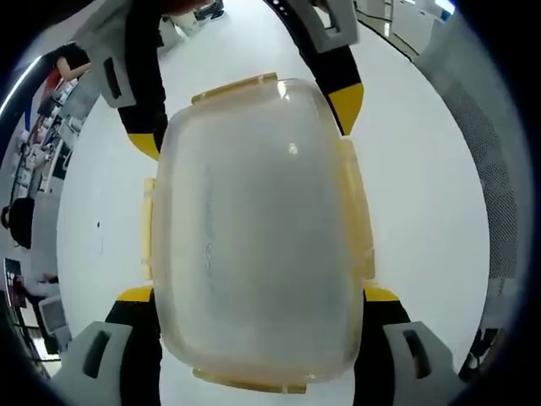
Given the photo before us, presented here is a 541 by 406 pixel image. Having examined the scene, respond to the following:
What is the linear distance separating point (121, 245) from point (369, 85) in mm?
397

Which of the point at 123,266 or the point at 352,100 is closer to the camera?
the point at 352,100

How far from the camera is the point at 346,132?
94mm

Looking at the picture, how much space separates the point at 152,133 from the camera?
8.7 cm

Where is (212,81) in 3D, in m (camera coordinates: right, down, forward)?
(-0.082, -0.189, 0.217)

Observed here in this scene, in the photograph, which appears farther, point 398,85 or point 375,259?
point 398,85

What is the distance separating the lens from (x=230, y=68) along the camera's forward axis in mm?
217

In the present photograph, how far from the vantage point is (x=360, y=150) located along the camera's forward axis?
143 millimetres

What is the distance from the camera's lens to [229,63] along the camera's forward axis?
0.224 m

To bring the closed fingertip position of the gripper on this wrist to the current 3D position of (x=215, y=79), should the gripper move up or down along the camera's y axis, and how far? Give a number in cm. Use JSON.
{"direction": "up", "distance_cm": 24.5}

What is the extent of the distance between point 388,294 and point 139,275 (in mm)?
252

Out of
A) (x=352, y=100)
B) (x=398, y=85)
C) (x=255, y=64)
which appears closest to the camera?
(x=352, y=100)

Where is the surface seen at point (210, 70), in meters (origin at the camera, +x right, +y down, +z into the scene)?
(-0.094, -0.228, 0.230)

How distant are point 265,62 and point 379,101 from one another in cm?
17.1

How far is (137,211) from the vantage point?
19.2 cm

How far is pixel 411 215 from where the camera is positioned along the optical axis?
0.391 ft

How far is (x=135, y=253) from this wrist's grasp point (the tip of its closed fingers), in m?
0.174

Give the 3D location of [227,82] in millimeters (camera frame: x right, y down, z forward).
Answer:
(-55, -175, 207)

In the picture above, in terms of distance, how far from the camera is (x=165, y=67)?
0.983 feet

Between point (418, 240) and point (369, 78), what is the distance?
20.1 centimetres

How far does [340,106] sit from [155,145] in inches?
4.51

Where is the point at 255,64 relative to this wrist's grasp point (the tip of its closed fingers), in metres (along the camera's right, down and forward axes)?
(-0.013, -0.260, 0.082)

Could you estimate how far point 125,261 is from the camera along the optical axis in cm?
18.2

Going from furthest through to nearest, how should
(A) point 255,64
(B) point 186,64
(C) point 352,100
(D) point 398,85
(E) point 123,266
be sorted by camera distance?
(B) point 186,64 > (A) point 255,64 > (E) point 123,266 > (D) point 398,85 > (C) point 352,100

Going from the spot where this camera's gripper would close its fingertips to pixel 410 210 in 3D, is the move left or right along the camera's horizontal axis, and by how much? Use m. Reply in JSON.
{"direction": "right", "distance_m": 0.129}

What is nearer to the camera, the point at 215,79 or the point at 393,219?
the point at 393,219
